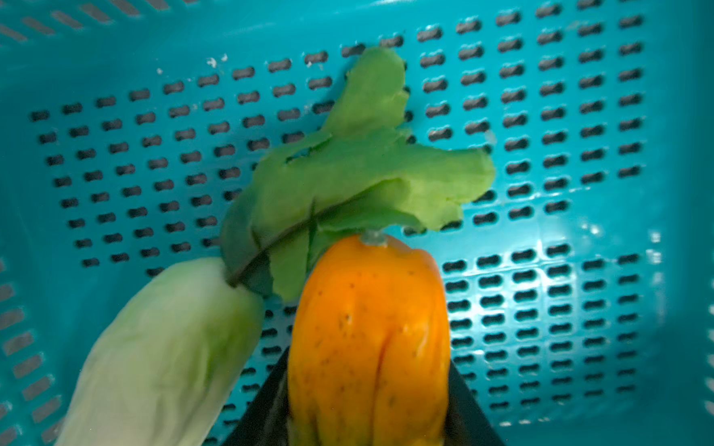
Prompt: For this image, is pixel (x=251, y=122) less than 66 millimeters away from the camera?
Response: No.

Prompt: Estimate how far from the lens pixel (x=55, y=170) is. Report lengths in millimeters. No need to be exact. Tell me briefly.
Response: That's 122 millimeters.

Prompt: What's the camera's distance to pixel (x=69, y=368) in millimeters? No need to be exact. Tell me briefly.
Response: 136 millimeters, roughly.

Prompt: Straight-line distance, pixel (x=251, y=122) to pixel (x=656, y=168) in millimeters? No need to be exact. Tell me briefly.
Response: Somewhere around 171 millimeters.

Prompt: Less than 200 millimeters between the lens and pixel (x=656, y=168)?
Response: Yes.

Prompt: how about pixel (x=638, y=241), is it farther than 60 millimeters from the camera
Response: Yes.

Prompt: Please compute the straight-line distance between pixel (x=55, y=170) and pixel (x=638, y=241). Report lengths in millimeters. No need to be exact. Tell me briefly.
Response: Best guess: 260 millimeters.

